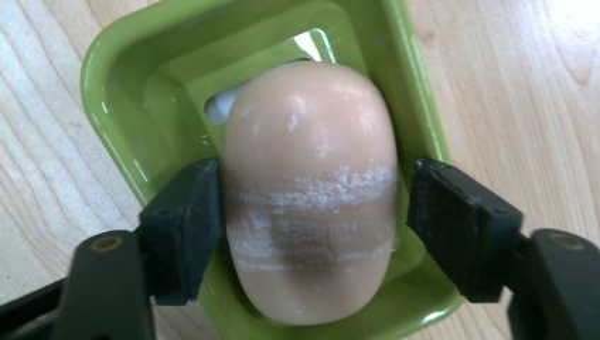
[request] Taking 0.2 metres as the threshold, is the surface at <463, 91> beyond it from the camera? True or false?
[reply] false
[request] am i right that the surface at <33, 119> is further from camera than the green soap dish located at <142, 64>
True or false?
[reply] true
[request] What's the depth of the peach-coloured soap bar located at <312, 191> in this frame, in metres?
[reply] 0.080
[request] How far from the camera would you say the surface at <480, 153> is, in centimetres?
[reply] 14.1
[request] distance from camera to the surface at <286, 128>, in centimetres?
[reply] 7.7
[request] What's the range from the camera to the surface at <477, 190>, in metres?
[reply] 0.074
